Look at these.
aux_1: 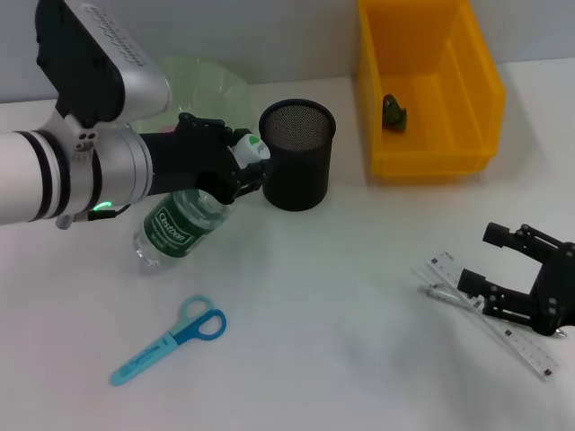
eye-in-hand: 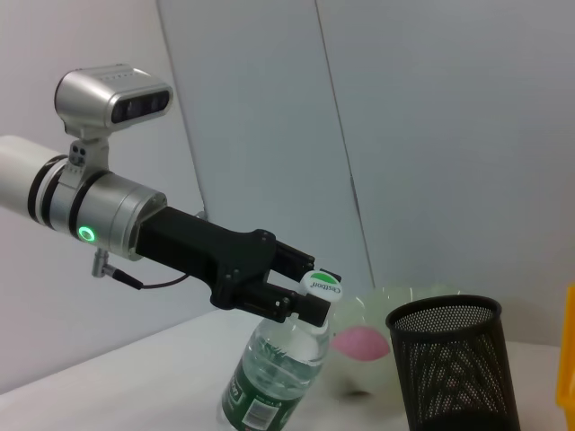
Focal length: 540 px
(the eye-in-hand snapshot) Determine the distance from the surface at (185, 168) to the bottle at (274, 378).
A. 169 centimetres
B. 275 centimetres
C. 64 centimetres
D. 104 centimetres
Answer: C. 64 centimetres
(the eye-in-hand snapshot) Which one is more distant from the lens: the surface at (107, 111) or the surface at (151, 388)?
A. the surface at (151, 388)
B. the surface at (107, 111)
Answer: A. the surface at (151, 388)
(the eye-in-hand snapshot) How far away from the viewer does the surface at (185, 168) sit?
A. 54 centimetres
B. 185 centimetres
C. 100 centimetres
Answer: C. 100 centimetres
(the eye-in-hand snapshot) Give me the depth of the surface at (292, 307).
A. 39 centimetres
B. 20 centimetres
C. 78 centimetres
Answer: A. 39 centimetres
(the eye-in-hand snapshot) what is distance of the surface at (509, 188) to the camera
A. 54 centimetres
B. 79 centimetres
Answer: A. 54 centimetres
